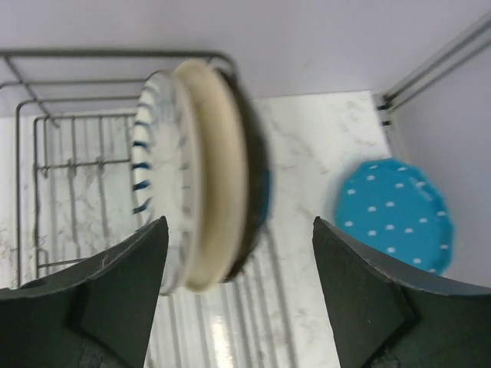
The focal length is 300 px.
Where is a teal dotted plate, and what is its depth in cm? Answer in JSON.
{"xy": [395, 215], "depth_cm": 44.8}
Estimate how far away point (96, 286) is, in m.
0.08
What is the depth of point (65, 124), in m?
0.38
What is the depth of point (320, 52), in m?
0.38
